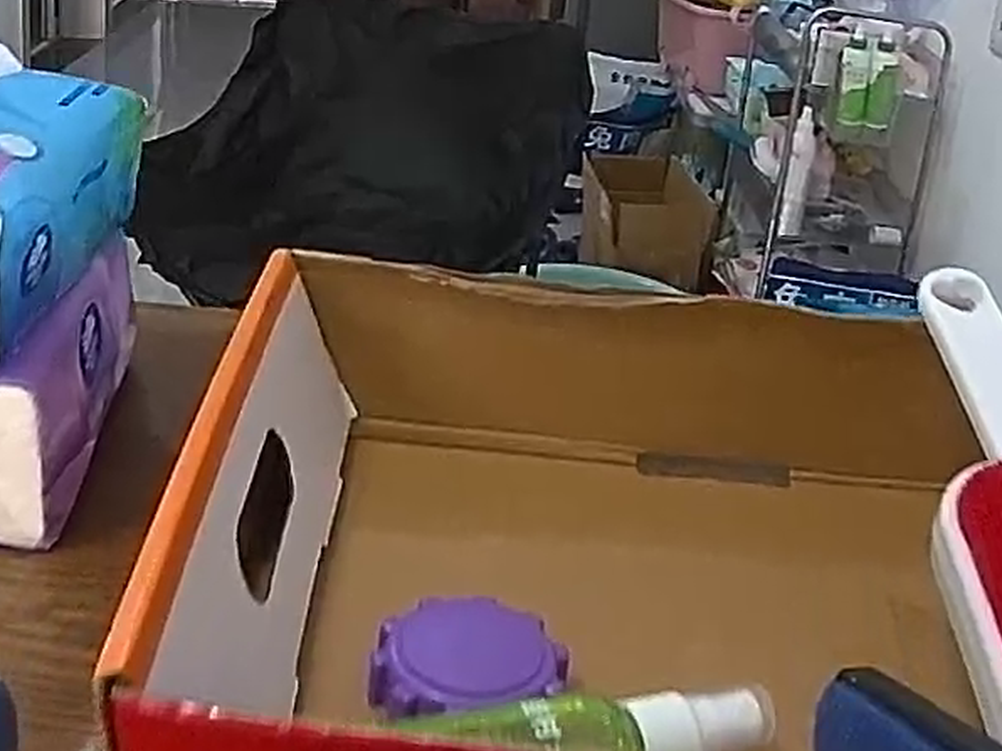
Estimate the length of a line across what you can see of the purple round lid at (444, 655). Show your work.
True size ~ 5.4 cm
Edge pixels: (368, 661), (565, 647)
Size in the image = sqrt((565 - 368)**2 + (661 - 647)**2) = 197 px
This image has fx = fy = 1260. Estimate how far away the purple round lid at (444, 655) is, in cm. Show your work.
Depth = focal length * true size / size in the image = 1260 * 5.4 / 197 = 34.5 cm
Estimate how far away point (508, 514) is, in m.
0.43
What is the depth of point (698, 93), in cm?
253.8
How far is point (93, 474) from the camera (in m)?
0.43
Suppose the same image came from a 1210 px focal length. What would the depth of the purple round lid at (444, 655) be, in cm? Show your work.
Depth = focal length * true size / size in the image = 1210 * 5.4 / 197 = 33.2 cm
